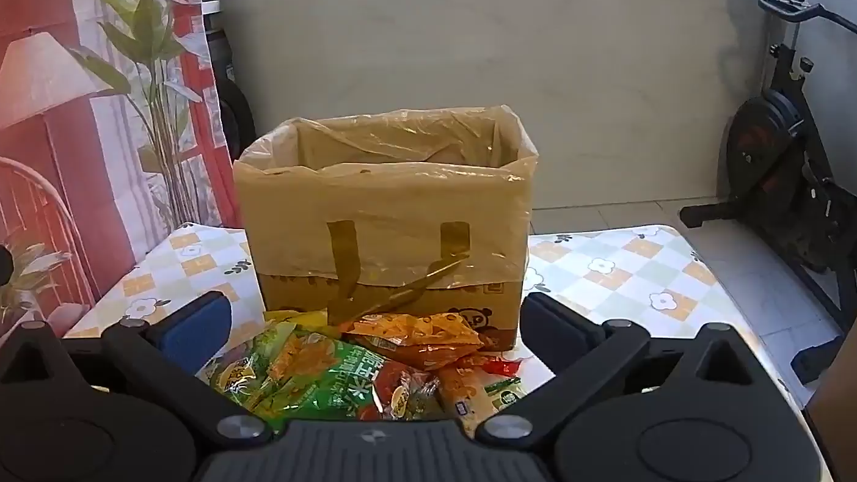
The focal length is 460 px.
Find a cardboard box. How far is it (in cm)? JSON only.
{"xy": [405, 212], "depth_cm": 42.9}
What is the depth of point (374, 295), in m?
0.47
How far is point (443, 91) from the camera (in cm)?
162.8
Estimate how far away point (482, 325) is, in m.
0.47
